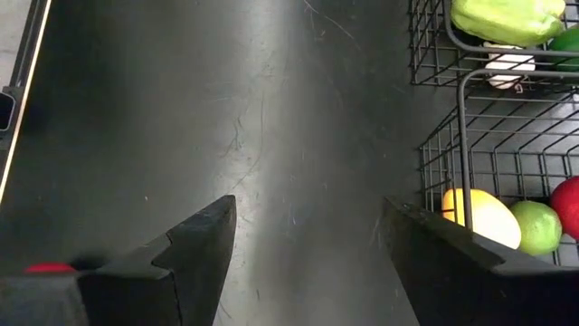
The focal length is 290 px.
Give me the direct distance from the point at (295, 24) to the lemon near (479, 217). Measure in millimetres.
I'd say 308 millimetres.
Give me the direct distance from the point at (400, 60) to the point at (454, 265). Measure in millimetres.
I'd say 360 millimetres.
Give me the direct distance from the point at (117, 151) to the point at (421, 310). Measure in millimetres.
I'd say 361 millimetres.
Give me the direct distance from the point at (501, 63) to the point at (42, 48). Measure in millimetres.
I'd say 559 millimetres.
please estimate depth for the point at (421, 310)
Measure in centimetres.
It's roughly 8.1 centimetres from the lens.
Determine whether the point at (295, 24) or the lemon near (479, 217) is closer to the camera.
The lemon near (479, 217).
